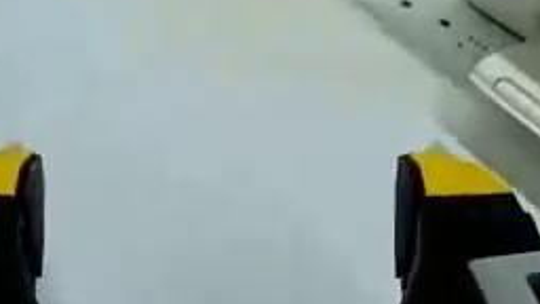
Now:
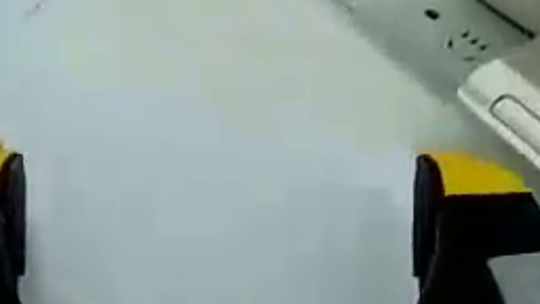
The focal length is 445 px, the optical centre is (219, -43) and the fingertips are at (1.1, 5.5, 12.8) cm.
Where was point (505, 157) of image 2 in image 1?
[501, 133]
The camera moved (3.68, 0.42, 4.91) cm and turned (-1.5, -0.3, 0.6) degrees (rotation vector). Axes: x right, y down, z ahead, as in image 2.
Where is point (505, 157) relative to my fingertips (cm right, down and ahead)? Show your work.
Match in image 1: (501, 133)
Lens distortion: noticeable, but triangulation still works here
Without the rotation = (501, 133) rotated by (1.5, 0.3, -0.6) degrees = (503, 117)
Shift in y = 117 - 157 = -40 px
Pixels from centre = 117 - (-43) = 160 px
Depth = (focal length * move down - pixels from centre * move ahead) / shift = (445 * 0.42 - 160 * 4.91) / (-40) = (186.9 - 785.6) / (-40) = -598.7 / (-40) = 15.0 cm
Right of the camera ≈ 12.4 cm
Down from the camera ≈ 8.7 cm
Offset = (right, down, depth) - fingertips = (12.4, 8.7, 15.0) - (1.1, 5.5, 12.8) = (11.3, 3.2, 2.2) cm
Would closing now pinch that exact spot? no
